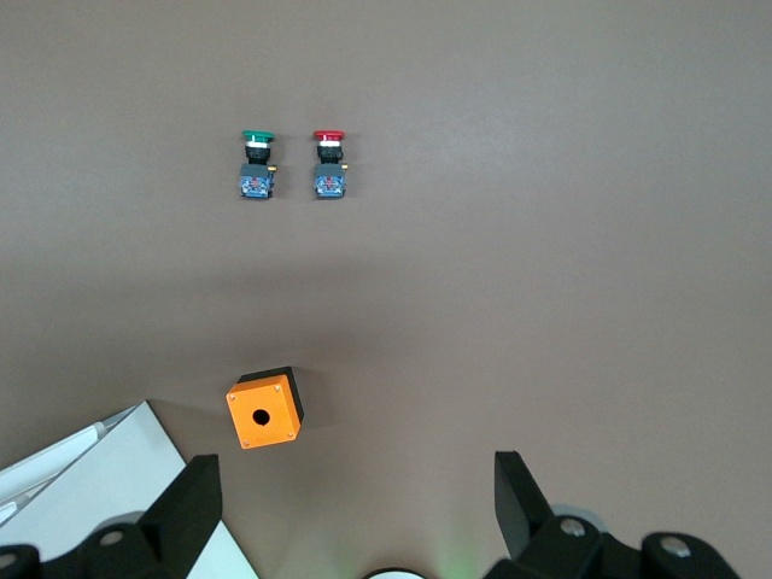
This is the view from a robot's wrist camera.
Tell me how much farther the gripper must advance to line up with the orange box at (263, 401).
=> approx. 41 cm
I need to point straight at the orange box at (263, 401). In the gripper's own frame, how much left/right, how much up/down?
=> left: 14 cm, then down: 13 cm
